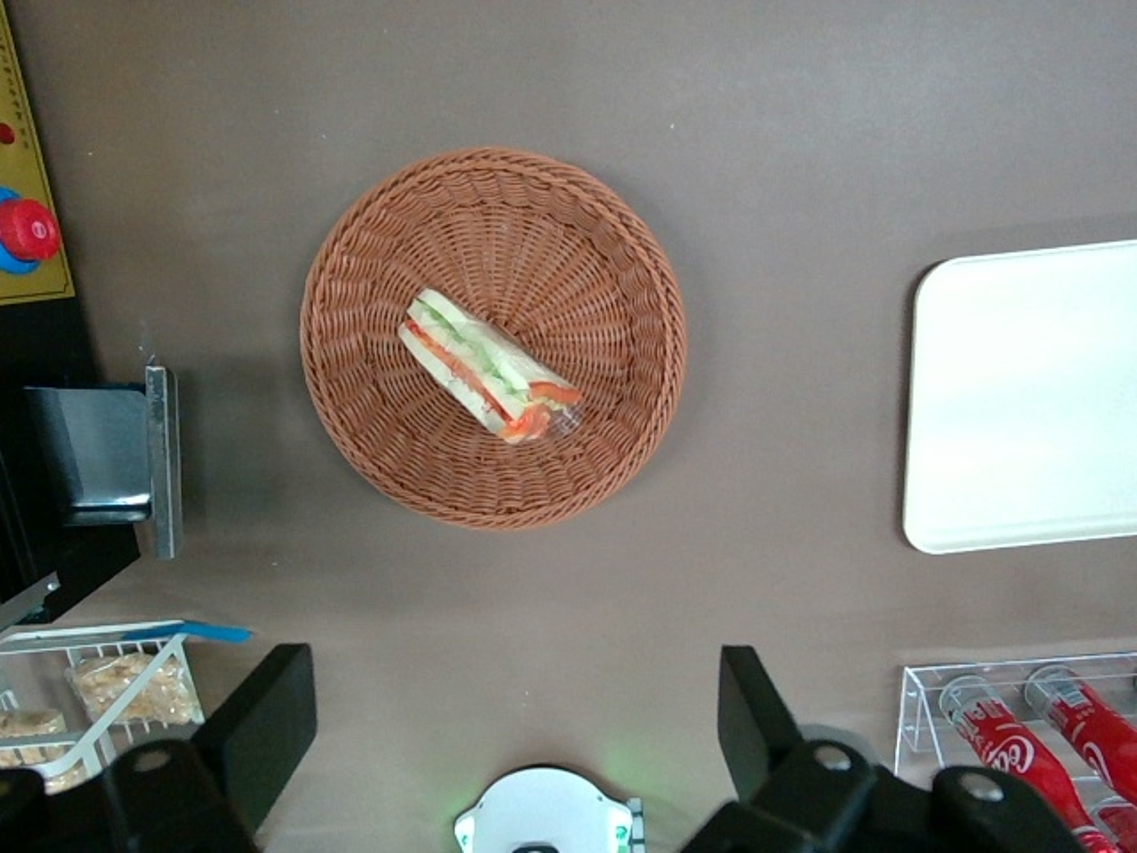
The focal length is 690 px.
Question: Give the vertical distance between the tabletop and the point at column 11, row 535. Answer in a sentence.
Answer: The point at column 11, row 535 is 14.3 cm above the tabletop.

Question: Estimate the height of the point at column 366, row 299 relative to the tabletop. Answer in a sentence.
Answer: Measured up from the tabletop, the point at column 366, row 299 is at 1.6 cm.

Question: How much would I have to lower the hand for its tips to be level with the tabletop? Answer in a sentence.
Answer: The fingertips are 43.3 cm off the tabletop.

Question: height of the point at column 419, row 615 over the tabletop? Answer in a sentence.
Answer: The point at column 419, row 615 is 0.0 cm above the tabletop.

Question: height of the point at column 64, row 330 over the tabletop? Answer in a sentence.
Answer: Relative to the tabletop, the height of the point at column 64, row 330 is 3.4 cm.

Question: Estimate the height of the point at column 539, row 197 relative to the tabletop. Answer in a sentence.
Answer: The point at column 539, row 197 is 2.9 cm above the tabletop.

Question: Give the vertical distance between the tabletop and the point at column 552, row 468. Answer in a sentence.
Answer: Relative to the tabletop, the height of the point at column 552, row 468 is 2.3 cm.

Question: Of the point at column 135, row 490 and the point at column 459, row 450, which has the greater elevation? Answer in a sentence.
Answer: Of the point at column 135, row 490 and the point at column 459, row 450, the point at column 135, row 490 is higher.

